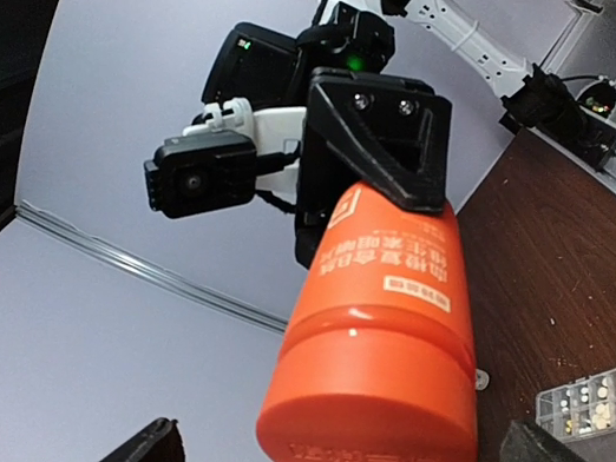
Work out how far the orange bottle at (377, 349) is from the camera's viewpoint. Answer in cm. Close to 7.7 centimeters.
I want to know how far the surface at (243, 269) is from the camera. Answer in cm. Maybe 94.9 centimeters.
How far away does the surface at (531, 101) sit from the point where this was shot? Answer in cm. The depth is 47.3 centimeters.
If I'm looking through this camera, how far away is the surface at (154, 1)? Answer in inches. The depth is 25.0 inches.
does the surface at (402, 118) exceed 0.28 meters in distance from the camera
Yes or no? No.
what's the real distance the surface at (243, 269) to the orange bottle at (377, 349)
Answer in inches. It comes to 35.1 inches.
